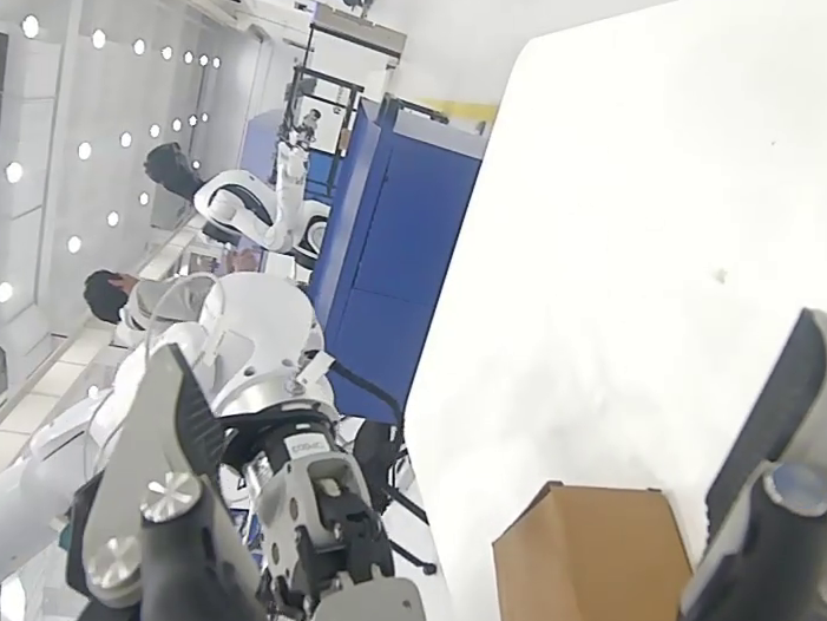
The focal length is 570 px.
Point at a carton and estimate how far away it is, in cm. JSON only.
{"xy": [591, 562], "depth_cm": 28.6}
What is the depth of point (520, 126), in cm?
69.2
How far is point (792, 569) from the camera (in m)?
0.069
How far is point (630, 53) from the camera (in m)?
0.492
